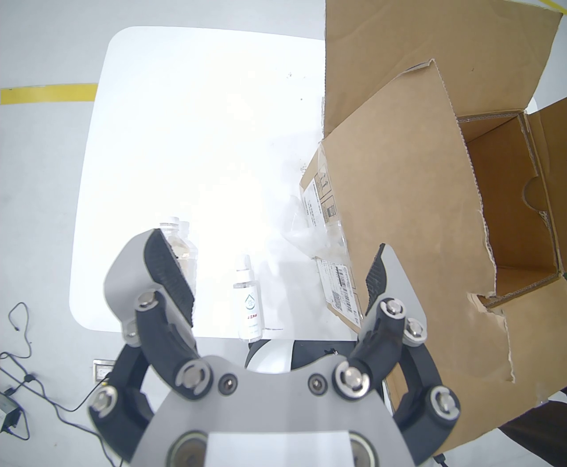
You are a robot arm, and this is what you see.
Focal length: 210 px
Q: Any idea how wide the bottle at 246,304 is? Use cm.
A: about 4.4 cm
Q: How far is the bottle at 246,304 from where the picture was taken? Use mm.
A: about 336 mm
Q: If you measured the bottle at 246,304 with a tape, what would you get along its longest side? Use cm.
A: about 14.1 cm
